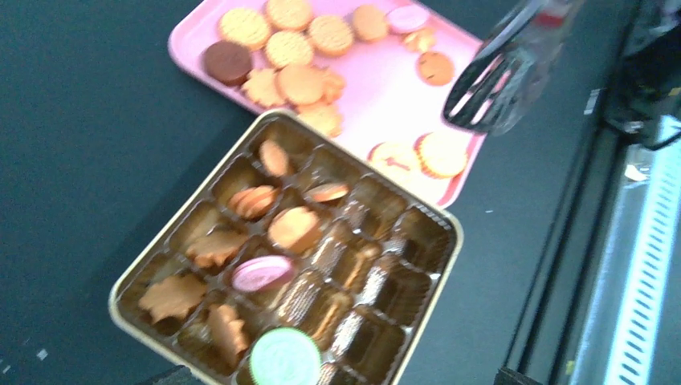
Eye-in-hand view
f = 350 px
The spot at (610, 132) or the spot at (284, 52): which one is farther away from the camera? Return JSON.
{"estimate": "spot at (610, 132)"}
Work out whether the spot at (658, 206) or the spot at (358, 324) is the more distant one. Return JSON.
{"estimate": "spot at (658, 206)"}
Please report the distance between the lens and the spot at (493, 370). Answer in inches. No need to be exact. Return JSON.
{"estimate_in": 12}
